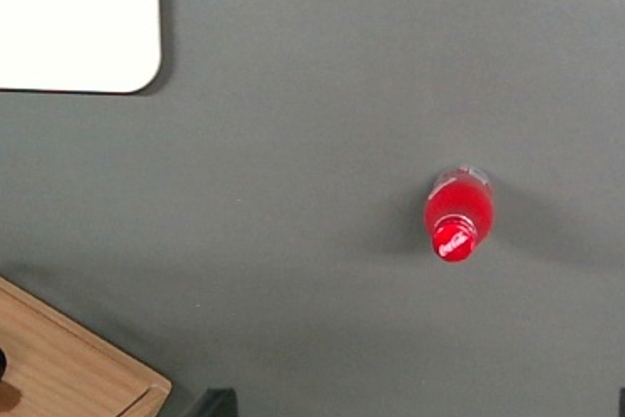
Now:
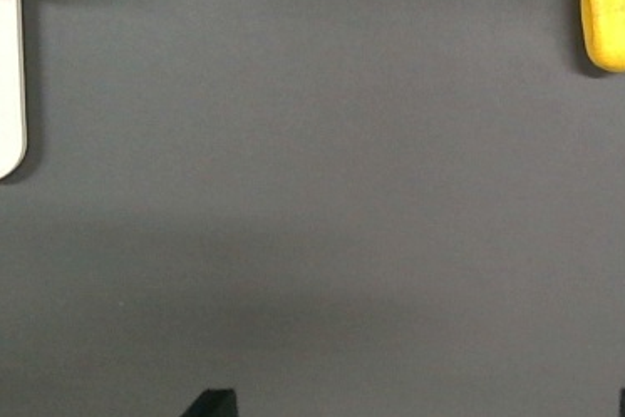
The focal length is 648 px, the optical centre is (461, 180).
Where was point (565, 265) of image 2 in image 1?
out of view
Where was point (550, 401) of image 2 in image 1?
[623, 287]
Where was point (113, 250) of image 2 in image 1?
[233, 151]
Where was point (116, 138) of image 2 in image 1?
[235, 51]
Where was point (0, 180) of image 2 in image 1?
[139, 91]
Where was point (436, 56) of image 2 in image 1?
out of view
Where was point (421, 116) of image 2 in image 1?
[500, 24]
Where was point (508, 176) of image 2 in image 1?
[580, 77]
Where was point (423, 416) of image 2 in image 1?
[506, 301]
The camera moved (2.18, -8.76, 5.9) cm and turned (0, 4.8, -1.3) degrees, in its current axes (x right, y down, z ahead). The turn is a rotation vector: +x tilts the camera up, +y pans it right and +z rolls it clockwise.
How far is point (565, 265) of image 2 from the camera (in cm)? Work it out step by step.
Match in image 1: out of view, so can't triangulate
Estimated depth ≈ 54.1 cm
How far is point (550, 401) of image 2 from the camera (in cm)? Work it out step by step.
Match in image 1: (623, 287)
Lens distortion: small
With the camera's turn undone = (623, 287) rotated by (0, -4.8, 1.3) degrees = (564, 288)
Parallax in y = 288 − 401 = -113 px
Pixels from centre = 288 − 180 = 108 px
Depth = (focal length × move down − pixels from centre × move ahead) ÷ parallax = (648 × (-8.76) − 108 × 5.9) ÷ (-113) = (-5676.48 − 637.2) ÷ (-113) = -6313.68 ÷ (-113) = 55.9 cm
